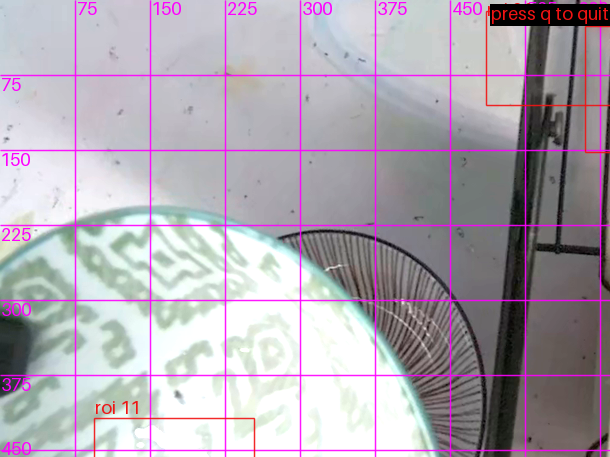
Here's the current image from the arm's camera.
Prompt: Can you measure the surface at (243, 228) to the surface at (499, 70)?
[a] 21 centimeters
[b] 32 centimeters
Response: a

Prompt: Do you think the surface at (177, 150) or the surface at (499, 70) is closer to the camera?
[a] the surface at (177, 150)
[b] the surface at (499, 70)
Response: b

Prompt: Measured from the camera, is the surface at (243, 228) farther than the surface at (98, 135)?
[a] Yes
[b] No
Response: b

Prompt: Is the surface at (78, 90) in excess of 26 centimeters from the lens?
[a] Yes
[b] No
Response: a

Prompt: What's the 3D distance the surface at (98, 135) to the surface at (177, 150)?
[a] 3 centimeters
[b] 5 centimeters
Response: b

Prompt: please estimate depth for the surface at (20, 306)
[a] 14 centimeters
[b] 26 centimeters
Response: a

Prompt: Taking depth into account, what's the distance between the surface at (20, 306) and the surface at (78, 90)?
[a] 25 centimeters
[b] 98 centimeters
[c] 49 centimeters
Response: a

